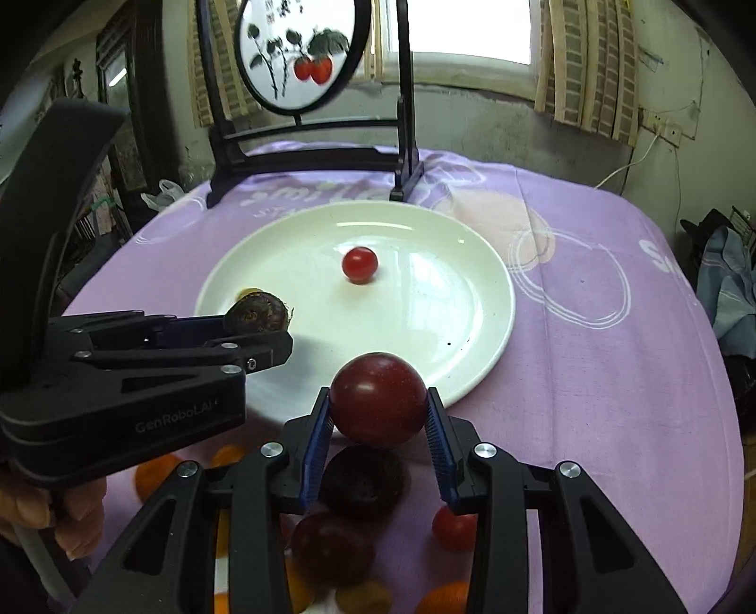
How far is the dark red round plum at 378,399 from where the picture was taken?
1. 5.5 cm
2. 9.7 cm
2
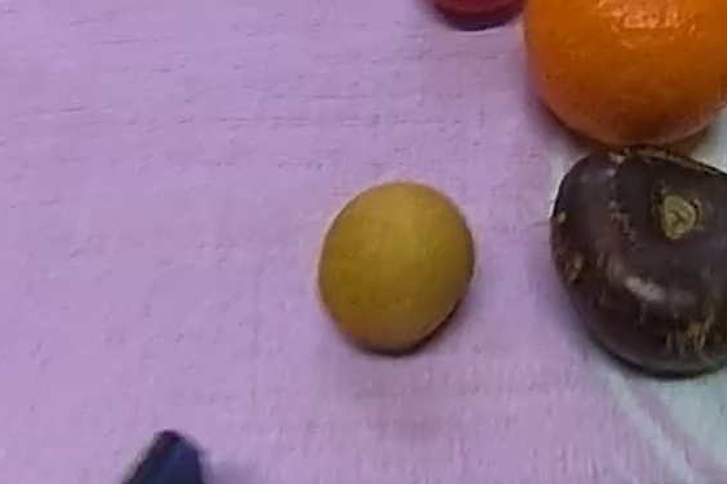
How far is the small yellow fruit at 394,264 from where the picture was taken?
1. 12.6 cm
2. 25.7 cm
1
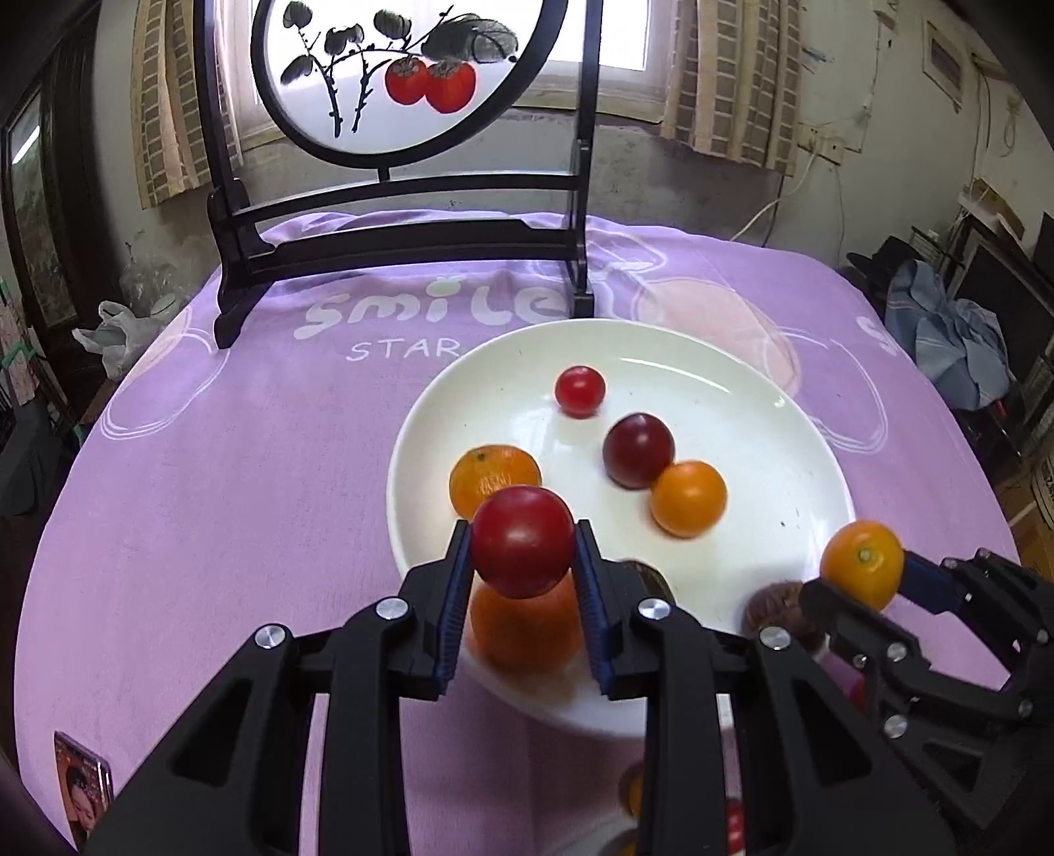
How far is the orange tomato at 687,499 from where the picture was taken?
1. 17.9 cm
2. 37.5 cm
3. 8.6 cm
1
